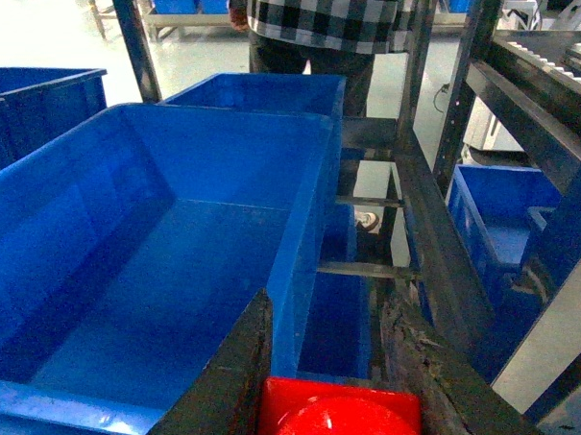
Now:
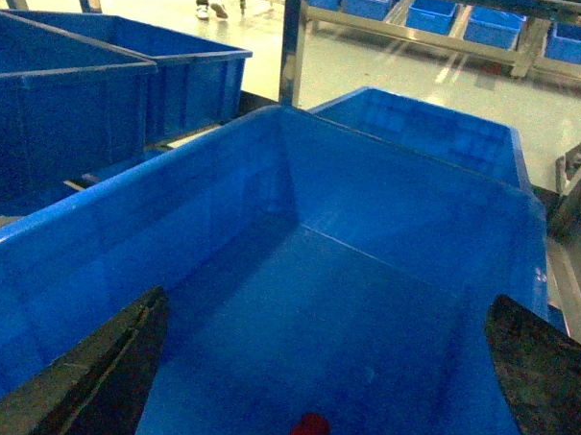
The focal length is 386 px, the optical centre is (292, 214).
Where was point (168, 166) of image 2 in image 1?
[22, 172]
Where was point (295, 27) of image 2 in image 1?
[138, 40]
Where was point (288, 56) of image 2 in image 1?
[141, 65]
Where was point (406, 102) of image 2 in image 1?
[255, 77]
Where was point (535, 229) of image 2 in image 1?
[325, 137]
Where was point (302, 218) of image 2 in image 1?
[177, 194]
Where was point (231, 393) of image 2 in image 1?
[136, 330]
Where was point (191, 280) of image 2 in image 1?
[87, 266]
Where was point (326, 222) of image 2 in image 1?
[195, 190]
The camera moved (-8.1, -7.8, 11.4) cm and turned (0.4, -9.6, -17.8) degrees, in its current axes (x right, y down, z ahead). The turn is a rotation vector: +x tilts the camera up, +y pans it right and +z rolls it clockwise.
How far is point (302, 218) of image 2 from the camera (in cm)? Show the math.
Match in image 1: (177, 194)
Lens distortion: small
With the camera's turn undone = (177, 194) rotated by (-0.4, 9.6, 17.8) degrees = (254, 174)
Shift in x = 254 - 302 = -48 px
Pixels from centre = 254 - 292 = -38 px
Depth = (focal length × move right - pixels from centre × move ahead) / shift = (386 × (-8.1) - (-38) × 11.4) / (-48) = (-3126.6 - (-433.2)) / (-48) = -2693.4 / (-48) = 56.1 cm
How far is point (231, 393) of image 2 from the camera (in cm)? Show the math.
Match in image 1: (136, 330)
Lens distortion: small
With the camera's turn undone = (136, 330) rotated by (-0.4, 9.6, 17.8) degrees = (180, 285)
Shift in y = 285 - 393 = -108 px
Pixels from centre = 285 - 214 = 71 px
Depth = (focal length × move down - pixels from centre × move ahead) / shift = (386 × (-7.8) - 71 × 11.4) / (-108) = (-3010.8 - 809.4) / (-108) = -3820.2 / (-108) = 35.4 cm
